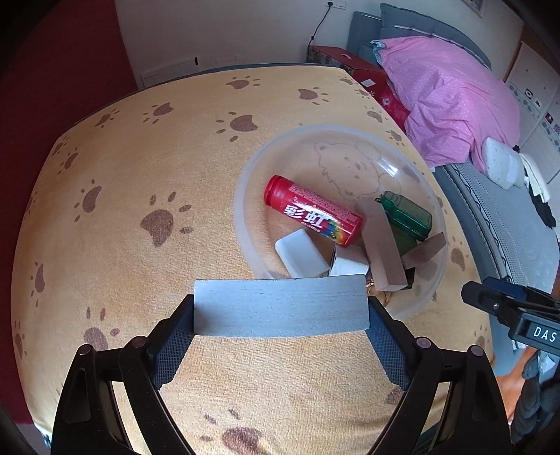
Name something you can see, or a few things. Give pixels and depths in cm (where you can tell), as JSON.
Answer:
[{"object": "grey block", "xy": [281, 310], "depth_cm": 10.0}, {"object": "paw-print bench", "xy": [123, 210], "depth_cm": 20.8}, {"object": "clear bowl", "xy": [245, 195]}]

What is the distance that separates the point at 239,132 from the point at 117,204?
187mm

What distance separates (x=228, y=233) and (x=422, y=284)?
214 mm

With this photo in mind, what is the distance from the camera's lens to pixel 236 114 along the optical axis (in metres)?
0.279

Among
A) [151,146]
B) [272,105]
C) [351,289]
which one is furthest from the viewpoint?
[272,105]

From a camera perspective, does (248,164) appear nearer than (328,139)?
Yes

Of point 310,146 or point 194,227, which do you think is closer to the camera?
point 194,227

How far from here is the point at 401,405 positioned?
0.041 meters

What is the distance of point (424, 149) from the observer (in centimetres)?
87.9

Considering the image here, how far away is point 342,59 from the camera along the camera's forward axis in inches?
35.80

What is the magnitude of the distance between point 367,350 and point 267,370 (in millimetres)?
91

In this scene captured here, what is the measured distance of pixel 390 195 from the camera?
20.7cm

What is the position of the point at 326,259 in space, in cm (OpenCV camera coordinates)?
(4.4, 2.0, 20.0)

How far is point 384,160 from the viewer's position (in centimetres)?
25.7

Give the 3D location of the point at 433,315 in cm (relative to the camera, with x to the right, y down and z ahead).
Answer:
(16.8, 8.6, 18.1)

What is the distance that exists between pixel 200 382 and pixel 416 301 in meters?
0.204

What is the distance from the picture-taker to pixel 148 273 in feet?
0.600

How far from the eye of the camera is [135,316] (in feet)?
0.541
